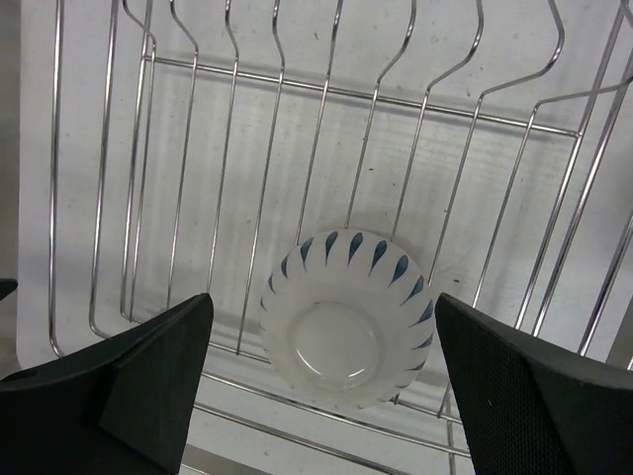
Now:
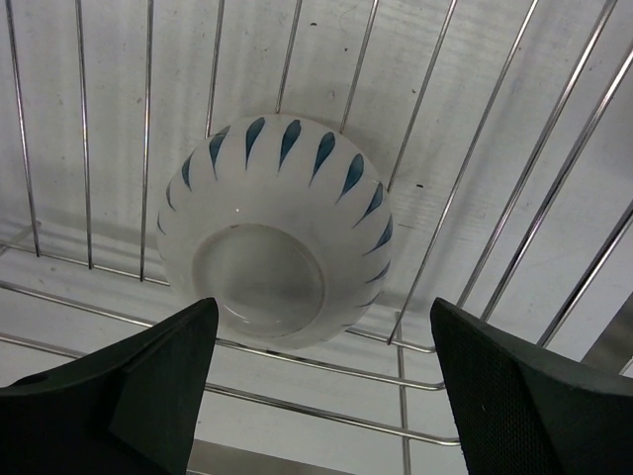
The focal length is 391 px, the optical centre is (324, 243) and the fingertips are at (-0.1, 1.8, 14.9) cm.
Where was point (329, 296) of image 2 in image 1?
[384, 358]
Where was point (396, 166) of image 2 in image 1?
[433, 264]
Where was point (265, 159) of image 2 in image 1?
[339, 258]
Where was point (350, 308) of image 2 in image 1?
[401, 370]
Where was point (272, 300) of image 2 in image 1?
[342, 360]
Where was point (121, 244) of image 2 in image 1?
[223, 328]
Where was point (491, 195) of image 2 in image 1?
[516, 287]
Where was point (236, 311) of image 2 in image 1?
[315, 368]
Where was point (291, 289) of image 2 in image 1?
[356, 351]
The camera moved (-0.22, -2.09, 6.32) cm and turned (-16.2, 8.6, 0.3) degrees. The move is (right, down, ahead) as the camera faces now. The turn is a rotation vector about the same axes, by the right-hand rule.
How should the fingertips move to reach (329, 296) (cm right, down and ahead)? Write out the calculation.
Same point in image 1: (384, 358)
Lens distortion: small
Without the rotation = (384, 358) rotated by (16.2, -8.6, -0.3) degrees = (324, 243)
Parallax in y = 243 − 296 = -53 px
Pixels from centre = 243 − 243 = 0 px
Depth = (focal length × move down − pixels from centre × move ahead) / parallax = (391 × (-2.09) − 0 × 6.32) / (-53) = (-817.19 − 0) / (-53) = -817.19 / (-53) = 15.4 cm
Right of the camera = (x − centre x) × depth / focal length = (329 − 324) × 15.4 / 391 = 0.2 cm
Down from the camera = (y − centre y) × depth / focal length = (296 − 243) × 15.4 / 391 = 2.1 cm
From the fingertips = (right, down, depth) − fingertips = (0.2, 2.1, 15.4) − (-0.1, 1.8, 14.9) = (0.3, 0.3, 0.5) cm
Between the fingers? yes
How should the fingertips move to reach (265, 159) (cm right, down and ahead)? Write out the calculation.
Same point in image 1: (339, 258)
Lens distortion: small
Without the rotation = (339, 258) rotated by (16.2, -8.6, -0.3) degrees = (279, 145)
Parallax in x = 279 − 265 = 14 px
Pixels from centre = 279 − 324 = -45 px
Depth = (focal length × move right − pixels from centre × move ahead) / parallax = (391 × (-0.22) − (-45) × 6.32) / 14 = (-86.02 − (-284.4)) / 14 = 198.38 / 14 = 14.2 cm
Right of the camera = (x − centre x) × depth / focal length = (265 − 324) × 14.2 / 391 = -2.1 cm
Down from the camera = (y − centre y) × depth / focal length = (159 − 243) × 14.2 / 391 = -3.1 cm
From the fingertips = (right, down, depth) − fingertips = (-2.1, -3.1, 14.2) − (-0.1, 1.8, 14.9) = (-2.0, -4.9, -0.7) cm
Between the fingers? no
